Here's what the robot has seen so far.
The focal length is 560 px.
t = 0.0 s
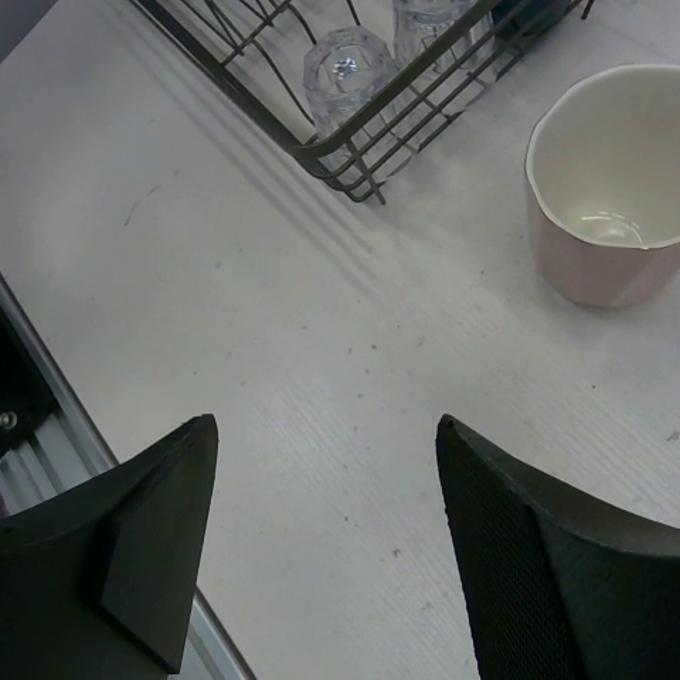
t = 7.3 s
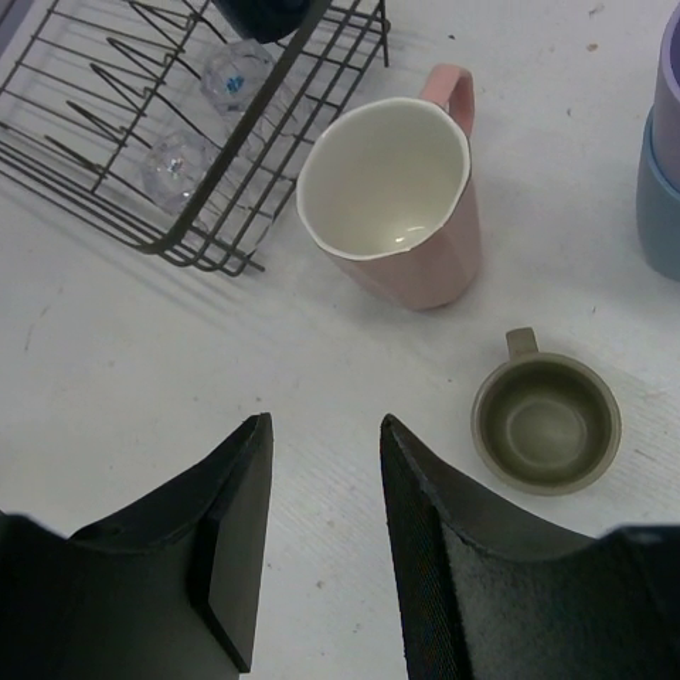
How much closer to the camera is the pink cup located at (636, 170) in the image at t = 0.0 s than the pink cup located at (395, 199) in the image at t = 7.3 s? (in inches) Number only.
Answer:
1.8
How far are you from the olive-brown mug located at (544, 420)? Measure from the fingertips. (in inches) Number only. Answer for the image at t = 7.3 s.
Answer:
7.5
